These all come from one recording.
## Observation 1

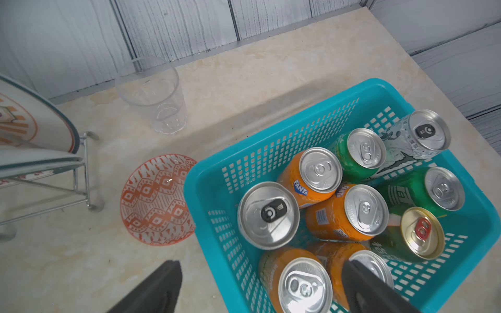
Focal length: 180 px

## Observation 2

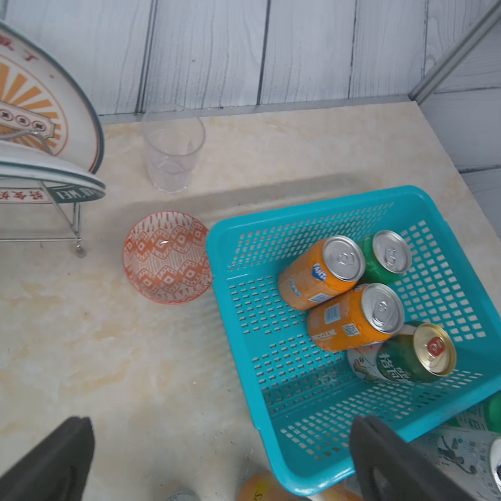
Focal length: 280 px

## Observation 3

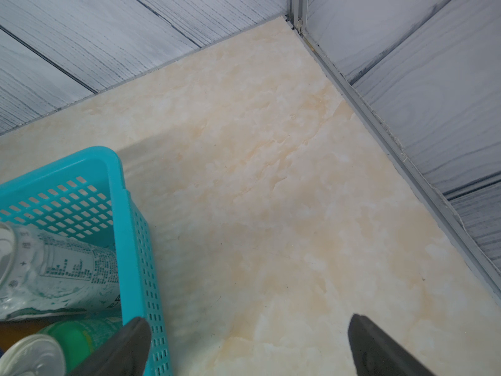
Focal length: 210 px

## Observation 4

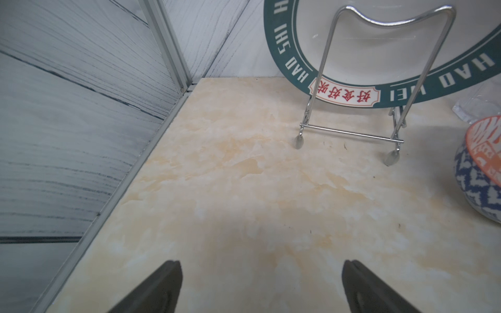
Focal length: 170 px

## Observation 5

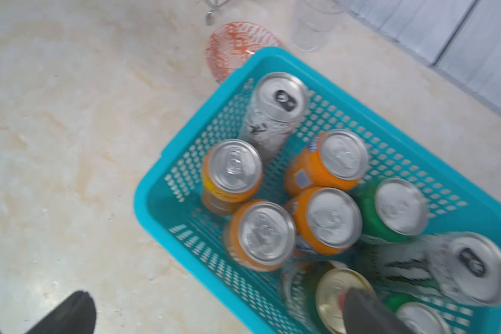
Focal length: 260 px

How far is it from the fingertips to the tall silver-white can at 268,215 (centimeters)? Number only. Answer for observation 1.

6.2

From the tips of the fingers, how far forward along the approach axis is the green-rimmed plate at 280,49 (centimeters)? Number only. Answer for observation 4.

14.9

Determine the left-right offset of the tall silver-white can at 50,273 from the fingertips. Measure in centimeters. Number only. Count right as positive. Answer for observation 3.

-14.0

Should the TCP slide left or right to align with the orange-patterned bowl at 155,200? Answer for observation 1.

left

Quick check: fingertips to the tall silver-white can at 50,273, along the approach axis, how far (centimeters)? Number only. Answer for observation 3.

4.5

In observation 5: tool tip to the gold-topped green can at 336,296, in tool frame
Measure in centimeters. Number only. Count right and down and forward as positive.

+10.2, +13.2, +9.1

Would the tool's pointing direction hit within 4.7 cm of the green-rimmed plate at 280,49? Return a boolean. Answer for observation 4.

False

